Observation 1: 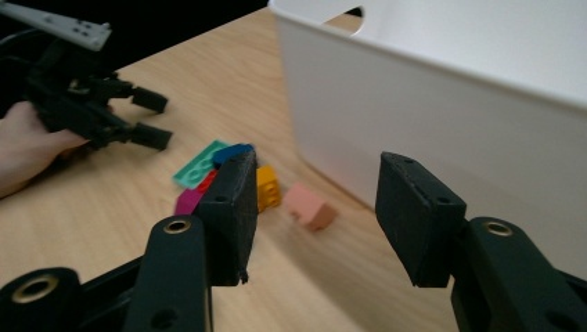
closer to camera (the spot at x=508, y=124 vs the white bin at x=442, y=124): The spot at x=508, y=124.
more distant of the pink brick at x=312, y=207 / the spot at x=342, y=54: The pink brick at x=312, y=207.
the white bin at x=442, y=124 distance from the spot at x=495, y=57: 7.2 inches.
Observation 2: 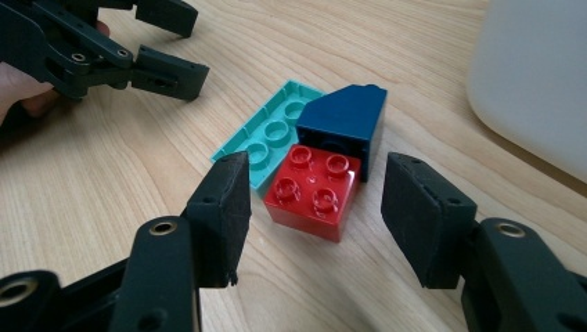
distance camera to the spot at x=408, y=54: 7.2 inches.
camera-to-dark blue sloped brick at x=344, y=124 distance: 4.7 inches.
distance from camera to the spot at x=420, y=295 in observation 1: 8.1 inches.
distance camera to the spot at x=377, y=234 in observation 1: 9.5 inches.
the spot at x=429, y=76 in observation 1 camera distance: 5.4 inches.
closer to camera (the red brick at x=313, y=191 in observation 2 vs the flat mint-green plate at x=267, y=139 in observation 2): The red brick.
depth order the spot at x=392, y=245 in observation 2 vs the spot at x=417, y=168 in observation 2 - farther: The spot at x=392, y=245 in observation 2.
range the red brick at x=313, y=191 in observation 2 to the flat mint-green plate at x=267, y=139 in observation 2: 1.6 inches.
